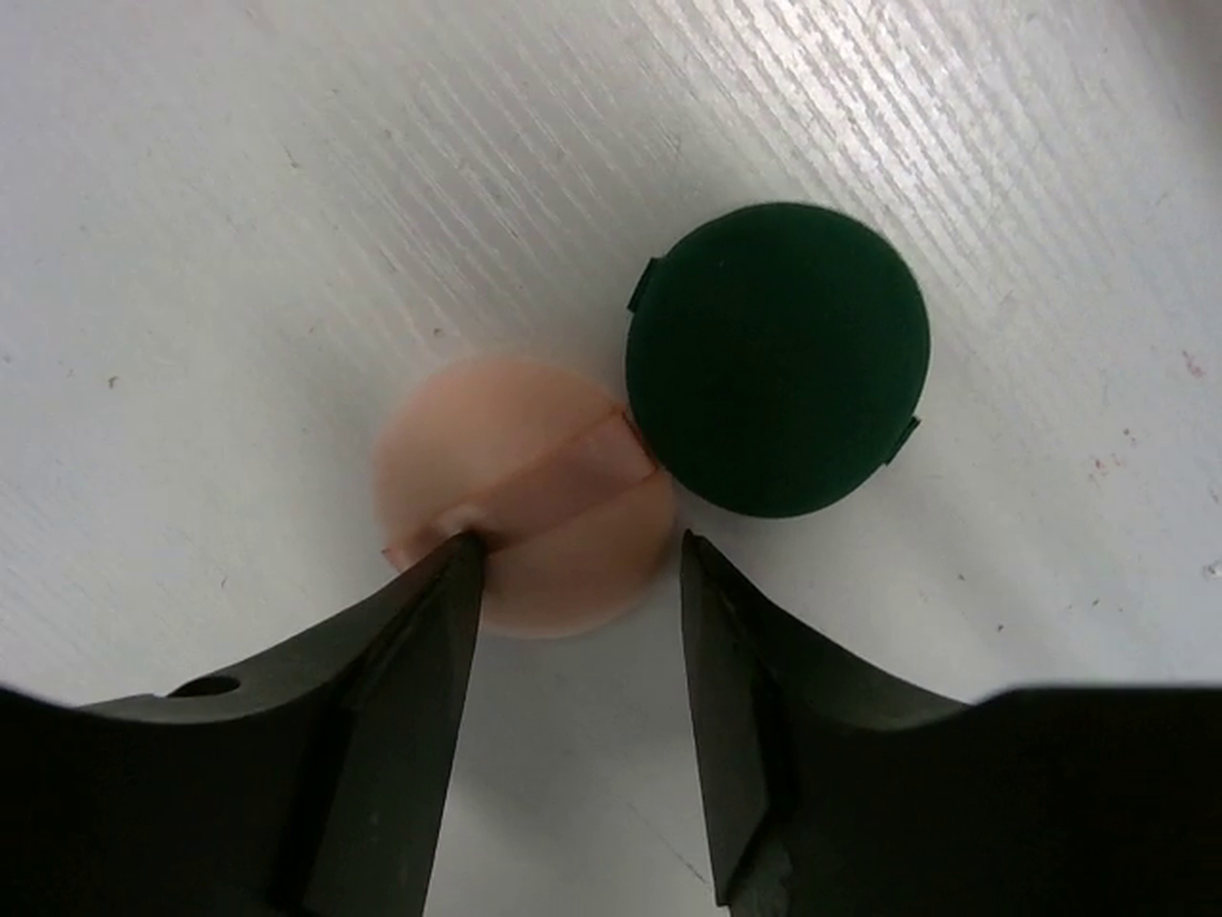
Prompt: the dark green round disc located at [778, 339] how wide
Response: 5.1 centimetres

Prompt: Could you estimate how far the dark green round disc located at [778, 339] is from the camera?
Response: 12.5 centimetres

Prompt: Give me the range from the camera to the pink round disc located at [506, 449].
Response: 13.8 centimetres

